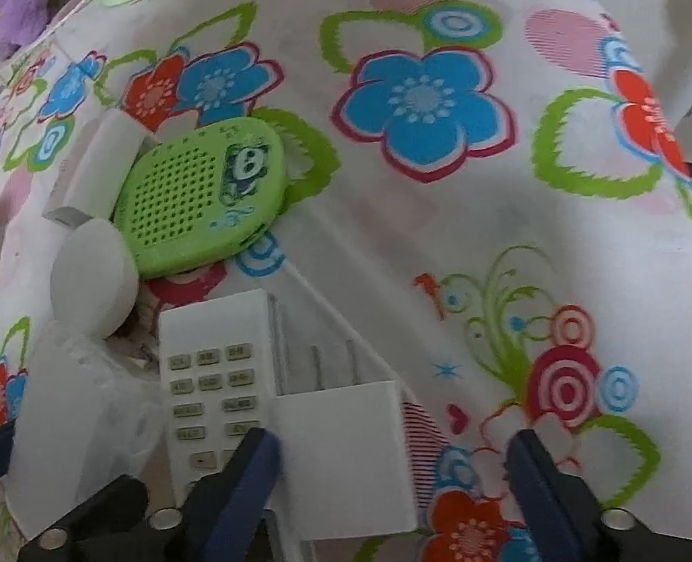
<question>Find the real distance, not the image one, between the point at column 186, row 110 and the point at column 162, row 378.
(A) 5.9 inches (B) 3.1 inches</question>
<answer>A</answer>
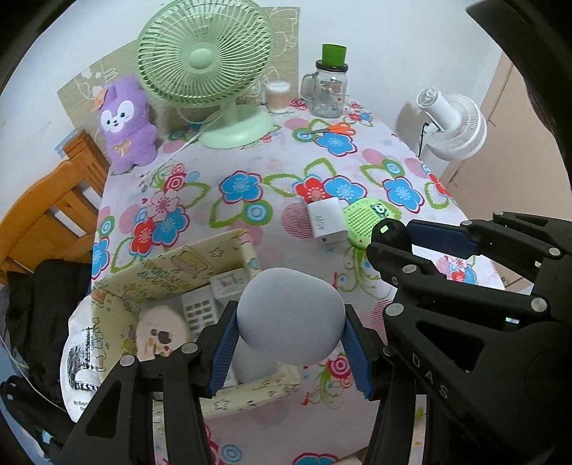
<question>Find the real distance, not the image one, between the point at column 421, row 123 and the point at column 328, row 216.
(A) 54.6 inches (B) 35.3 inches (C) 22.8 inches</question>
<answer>B</answer>
